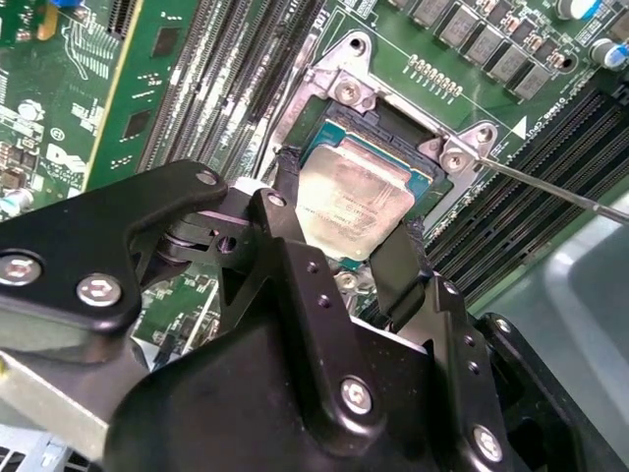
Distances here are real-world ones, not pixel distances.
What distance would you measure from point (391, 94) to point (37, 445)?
25.6cm

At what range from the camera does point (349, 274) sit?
173mm

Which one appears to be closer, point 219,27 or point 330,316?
point 330,316

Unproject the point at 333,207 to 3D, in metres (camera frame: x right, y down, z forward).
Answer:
(0.008, -0.010, 0.145)

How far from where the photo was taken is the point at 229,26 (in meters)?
0.124

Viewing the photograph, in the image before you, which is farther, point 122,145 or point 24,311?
point 122,145

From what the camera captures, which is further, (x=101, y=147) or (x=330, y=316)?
(x=101, y=147)

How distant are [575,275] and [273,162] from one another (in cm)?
13.1

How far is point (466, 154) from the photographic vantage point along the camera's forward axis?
14.0 cm

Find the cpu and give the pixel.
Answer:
[359,192]

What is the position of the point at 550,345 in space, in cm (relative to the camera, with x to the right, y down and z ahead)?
(9.4, 4.4, 15.2)

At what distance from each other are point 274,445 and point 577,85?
14.4 cm

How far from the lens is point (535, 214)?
157mm

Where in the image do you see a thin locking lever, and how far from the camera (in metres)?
[560,192], 0.106 metres

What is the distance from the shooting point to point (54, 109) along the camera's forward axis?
14.6cm

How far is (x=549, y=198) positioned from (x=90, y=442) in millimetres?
164

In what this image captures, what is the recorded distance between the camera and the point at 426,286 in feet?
0.403

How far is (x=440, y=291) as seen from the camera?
11.6 centimetres

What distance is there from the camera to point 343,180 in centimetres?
13.9
